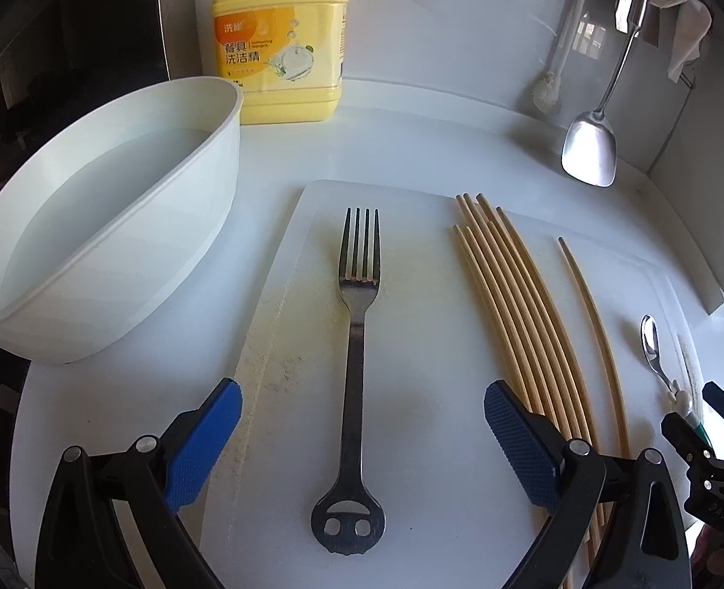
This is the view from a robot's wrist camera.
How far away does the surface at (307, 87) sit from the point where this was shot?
~0.260 m
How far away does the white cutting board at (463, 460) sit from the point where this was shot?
~0.115 m
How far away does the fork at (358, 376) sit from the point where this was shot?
~0.134 m
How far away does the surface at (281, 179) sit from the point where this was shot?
~0.232 m
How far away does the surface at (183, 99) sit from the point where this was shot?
~0.217 m
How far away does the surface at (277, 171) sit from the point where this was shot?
~0.239 m
